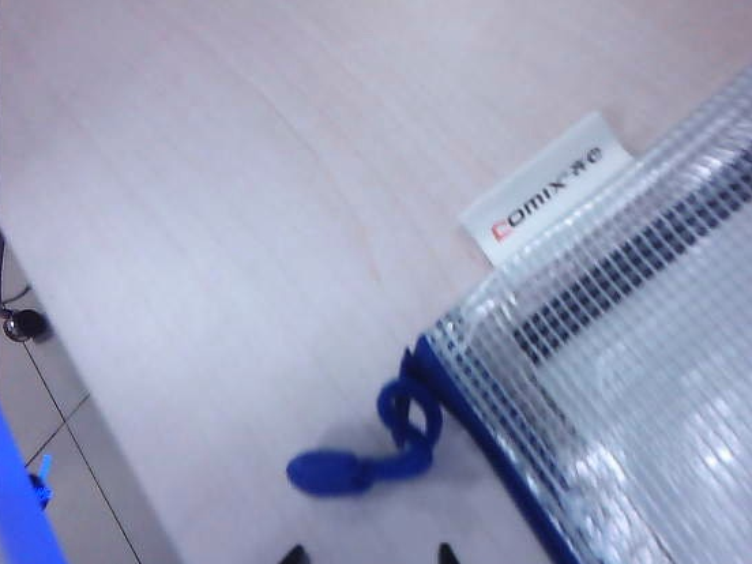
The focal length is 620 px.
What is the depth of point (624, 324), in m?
0.144
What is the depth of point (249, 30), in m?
0.210
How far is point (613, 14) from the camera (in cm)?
16.1
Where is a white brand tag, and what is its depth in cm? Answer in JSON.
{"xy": [545, 191], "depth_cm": 15.9}
